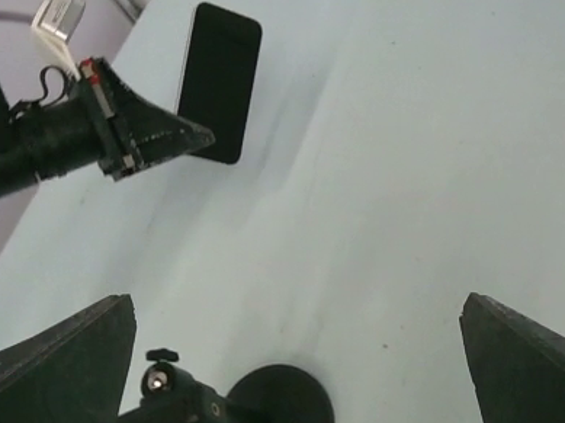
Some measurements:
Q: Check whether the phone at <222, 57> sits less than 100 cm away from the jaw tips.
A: yes
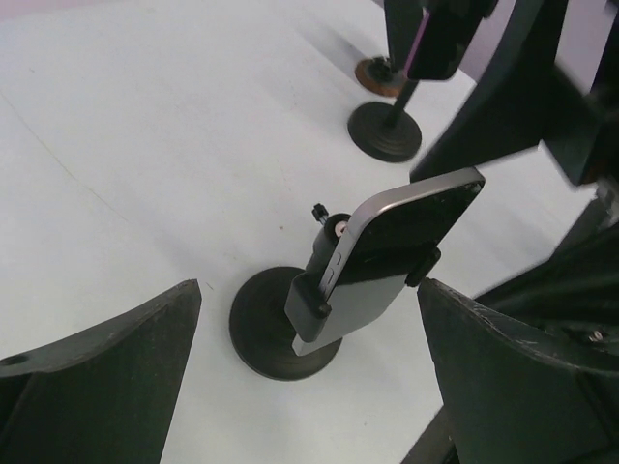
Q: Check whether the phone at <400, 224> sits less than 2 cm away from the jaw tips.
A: no
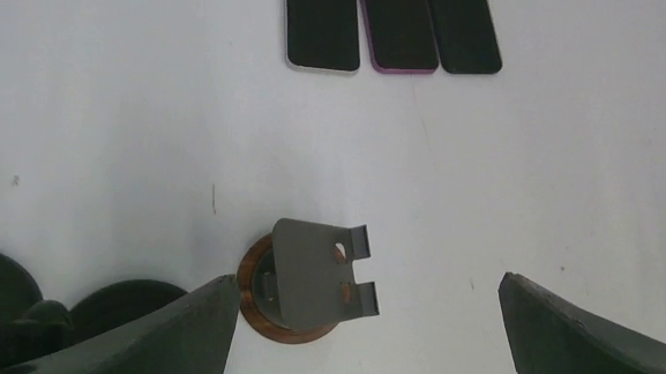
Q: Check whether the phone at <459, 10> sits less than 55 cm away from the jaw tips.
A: yes
